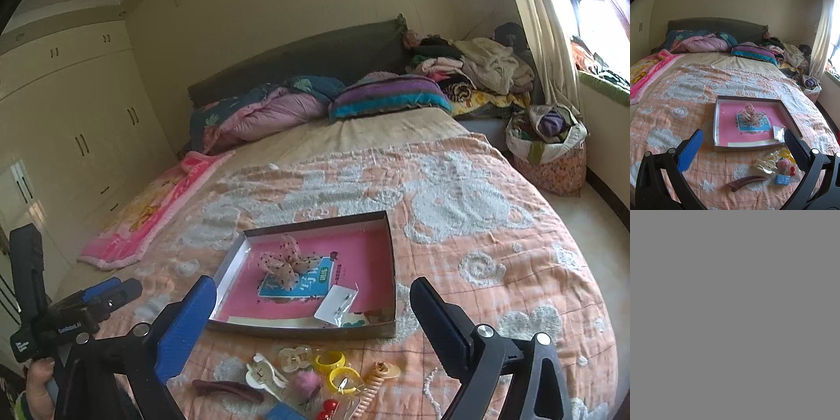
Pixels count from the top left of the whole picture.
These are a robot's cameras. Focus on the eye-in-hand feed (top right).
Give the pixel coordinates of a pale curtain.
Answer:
[822,40]

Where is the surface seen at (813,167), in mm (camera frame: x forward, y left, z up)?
(42, -53, -44)

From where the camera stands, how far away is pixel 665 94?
1.337ft

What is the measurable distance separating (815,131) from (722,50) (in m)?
1.33

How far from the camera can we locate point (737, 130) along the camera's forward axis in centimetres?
32.8

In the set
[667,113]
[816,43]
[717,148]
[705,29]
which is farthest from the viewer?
[705,29]

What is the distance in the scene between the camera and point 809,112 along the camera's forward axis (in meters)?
0.47

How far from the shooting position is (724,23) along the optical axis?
4.820 feet

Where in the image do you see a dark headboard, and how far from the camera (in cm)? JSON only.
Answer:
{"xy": [717, 26], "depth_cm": 148.7}

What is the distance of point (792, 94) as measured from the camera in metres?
0.60

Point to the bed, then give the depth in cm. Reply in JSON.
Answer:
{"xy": [714, 61], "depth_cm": 88.1}

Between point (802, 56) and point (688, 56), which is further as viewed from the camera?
point (802, 56)

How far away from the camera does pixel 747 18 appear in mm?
1512

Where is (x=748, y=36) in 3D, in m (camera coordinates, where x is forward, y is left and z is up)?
(1.646, -0.241, 1.365)

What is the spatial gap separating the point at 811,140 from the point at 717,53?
1302 millimetres

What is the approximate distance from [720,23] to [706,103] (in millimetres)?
1929

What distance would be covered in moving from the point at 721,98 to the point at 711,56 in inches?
32.39

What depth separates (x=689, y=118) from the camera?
1.092 feet

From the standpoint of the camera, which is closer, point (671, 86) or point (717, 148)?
point (717, 148)

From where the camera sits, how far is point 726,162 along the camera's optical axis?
24.0 centimetres
